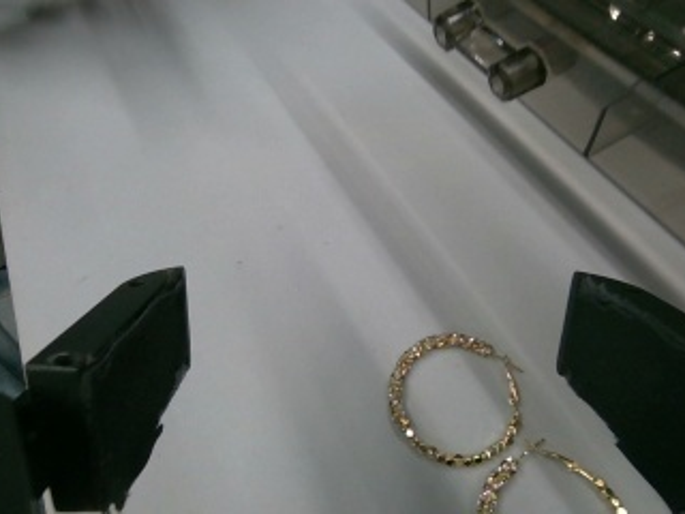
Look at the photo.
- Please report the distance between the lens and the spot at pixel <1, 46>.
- 30.1 cm
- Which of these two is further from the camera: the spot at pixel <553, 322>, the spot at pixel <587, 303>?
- The spot at pixel <553, 322>
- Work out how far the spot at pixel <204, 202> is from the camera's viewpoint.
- 21.6 cm
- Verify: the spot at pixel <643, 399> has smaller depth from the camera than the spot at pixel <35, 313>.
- Yes
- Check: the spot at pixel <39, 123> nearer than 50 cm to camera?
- Yes
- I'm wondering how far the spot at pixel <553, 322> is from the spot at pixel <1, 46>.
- 37.0 cm
